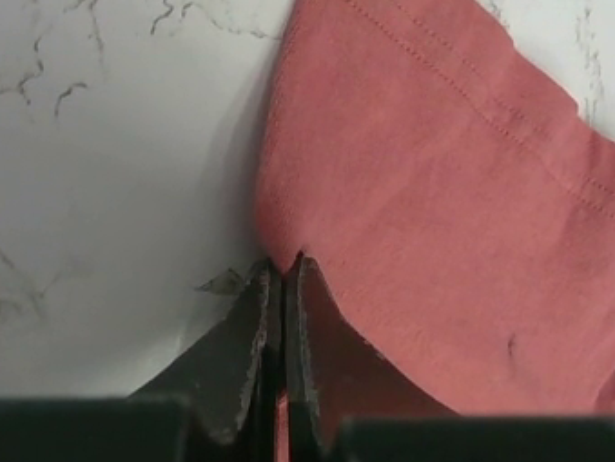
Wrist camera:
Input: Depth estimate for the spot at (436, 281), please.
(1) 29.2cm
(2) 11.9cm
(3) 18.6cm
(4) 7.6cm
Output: 3
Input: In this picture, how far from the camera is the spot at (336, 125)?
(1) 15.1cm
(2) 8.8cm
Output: 1
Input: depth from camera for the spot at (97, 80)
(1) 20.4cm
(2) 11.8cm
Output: 2
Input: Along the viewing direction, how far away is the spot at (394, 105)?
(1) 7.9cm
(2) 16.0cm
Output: 2
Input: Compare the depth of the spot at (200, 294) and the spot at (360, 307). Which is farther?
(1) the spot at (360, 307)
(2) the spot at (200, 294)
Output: 1
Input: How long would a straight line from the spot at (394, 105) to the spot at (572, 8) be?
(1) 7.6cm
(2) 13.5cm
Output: 1
